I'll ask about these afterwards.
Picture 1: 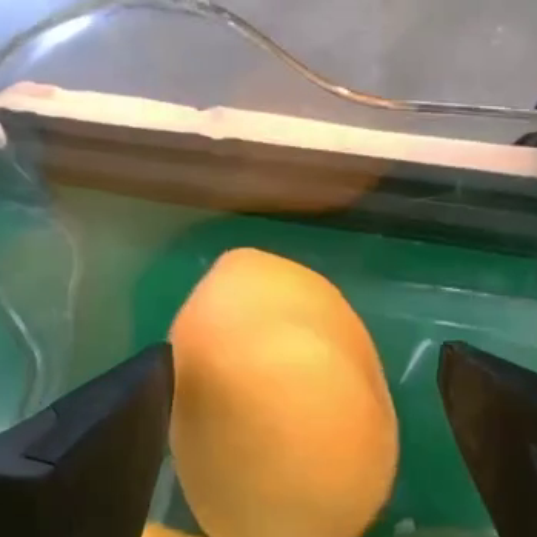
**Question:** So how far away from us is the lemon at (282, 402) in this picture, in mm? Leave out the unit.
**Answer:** 106

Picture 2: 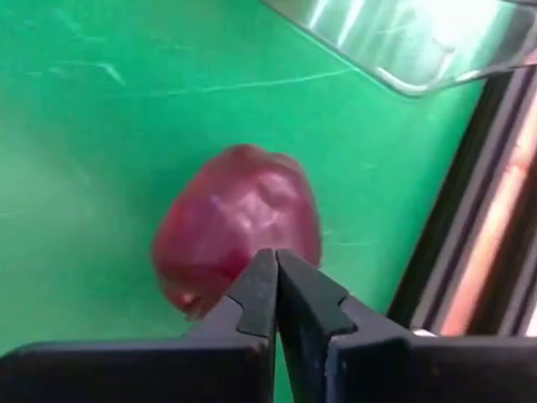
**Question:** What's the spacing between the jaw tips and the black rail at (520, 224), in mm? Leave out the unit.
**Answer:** 191

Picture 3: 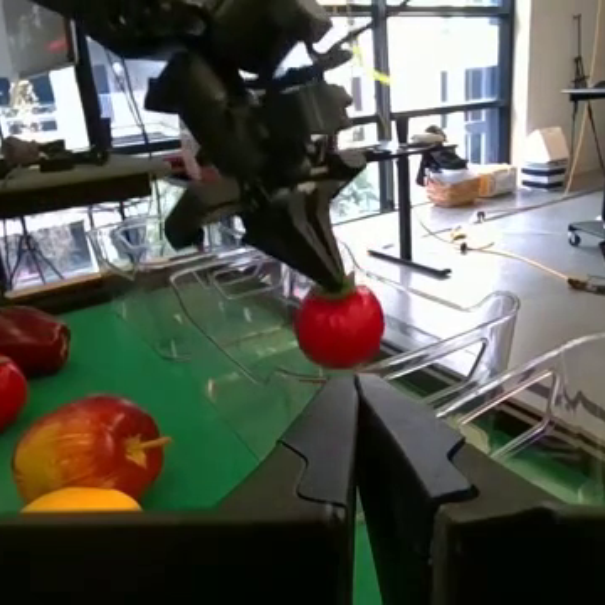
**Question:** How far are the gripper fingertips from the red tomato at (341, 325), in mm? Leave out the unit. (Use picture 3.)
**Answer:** 293

